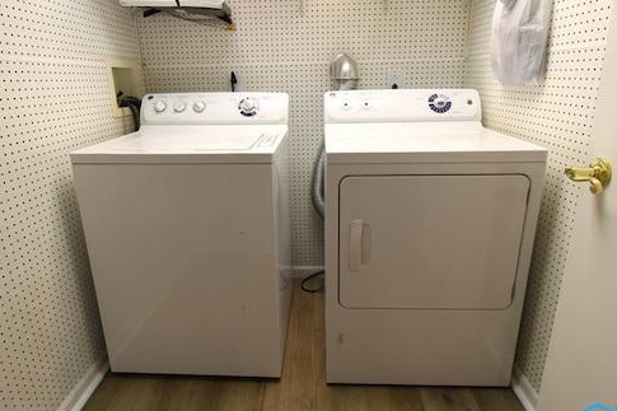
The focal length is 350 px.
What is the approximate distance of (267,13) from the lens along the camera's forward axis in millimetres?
1867

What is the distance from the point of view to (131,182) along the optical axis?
1205 mm

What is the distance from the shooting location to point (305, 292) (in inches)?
85.3

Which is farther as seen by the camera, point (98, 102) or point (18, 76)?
point (98, 102)

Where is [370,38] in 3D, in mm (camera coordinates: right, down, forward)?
(339, -913, 1899)

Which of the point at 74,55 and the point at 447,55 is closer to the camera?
the point at 74,55

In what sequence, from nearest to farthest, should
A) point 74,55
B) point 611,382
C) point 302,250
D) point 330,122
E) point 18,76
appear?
1. point 611,382
2. point 18,76
3. point 74,55
4. point 330,122
5. point 302,250

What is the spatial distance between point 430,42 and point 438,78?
0.19 metres

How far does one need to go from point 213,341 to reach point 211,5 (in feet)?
4.78

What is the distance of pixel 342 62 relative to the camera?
6.15 feet

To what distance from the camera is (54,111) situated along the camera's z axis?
1.22 meters

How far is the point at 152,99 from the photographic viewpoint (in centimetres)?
179

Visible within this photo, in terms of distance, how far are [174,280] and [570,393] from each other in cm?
127

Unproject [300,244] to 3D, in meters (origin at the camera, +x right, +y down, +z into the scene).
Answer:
(-0.05, 0.25, 2.26)

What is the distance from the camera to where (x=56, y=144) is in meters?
1.23

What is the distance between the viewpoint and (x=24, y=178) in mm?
1094

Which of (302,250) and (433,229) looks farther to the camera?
(302,250)

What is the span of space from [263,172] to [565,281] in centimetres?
92

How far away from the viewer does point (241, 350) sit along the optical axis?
145 centimetres

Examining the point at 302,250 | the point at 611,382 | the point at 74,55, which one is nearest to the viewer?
the point at 611,382

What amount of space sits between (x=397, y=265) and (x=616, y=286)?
24.1 inches

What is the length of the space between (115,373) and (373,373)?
1113mm

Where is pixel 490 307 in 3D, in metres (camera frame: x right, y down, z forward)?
(0.67, 0.38, 1.34)
